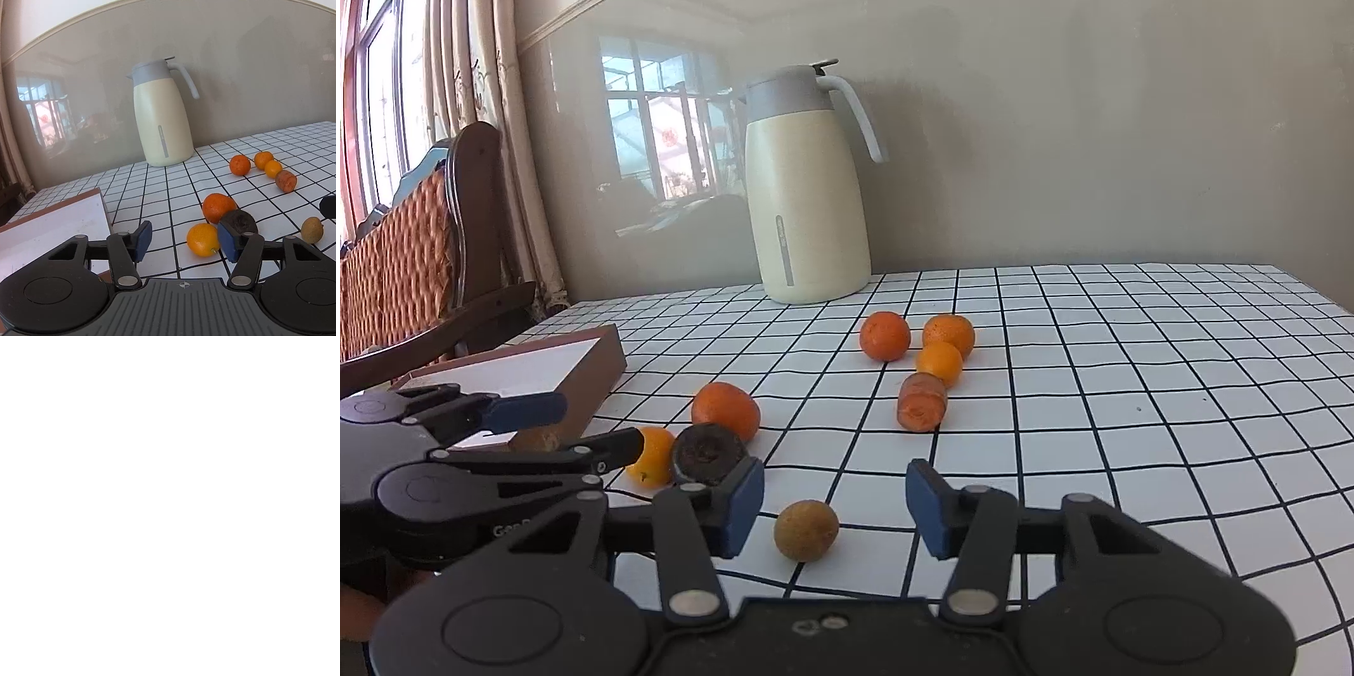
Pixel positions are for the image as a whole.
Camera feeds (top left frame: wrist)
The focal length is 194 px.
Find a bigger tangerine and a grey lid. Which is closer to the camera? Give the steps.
Bigger tangerine: at (218, 208), depth ≈ 21.1 cm
Grey lid: at (150, 73), depth ≈ 40.1 cm
Comparison: 21.1 < 40.1
Closer to the camera: bigger tangerine
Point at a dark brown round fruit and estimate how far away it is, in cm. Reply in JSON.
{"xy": [240, 221], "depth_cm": 18.0}
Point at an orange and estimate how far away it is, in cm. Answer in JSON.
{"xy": [203, 239], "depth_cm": 17.8}
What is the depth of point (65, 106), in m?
0.511
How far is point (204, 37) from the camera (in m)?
0.486
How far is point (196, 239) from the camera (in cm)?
17.9
